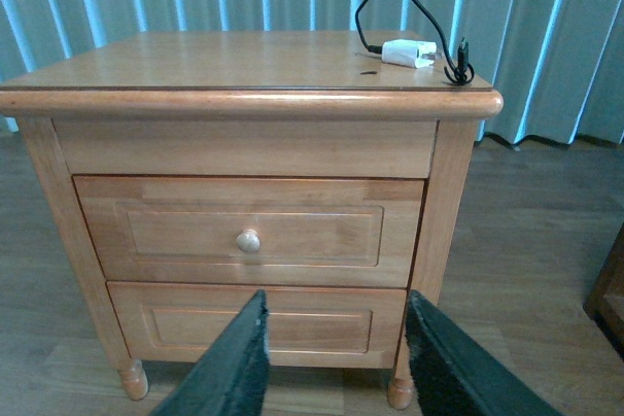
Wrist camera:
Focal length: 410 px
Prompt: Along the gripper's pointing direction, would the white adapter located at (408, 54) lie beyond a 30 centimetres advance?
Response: Yes.

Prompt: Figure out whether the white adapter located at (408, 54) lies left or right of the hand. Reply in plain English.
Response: With the gripper as reference, the white adapter located at (408, 54) sits to the right.

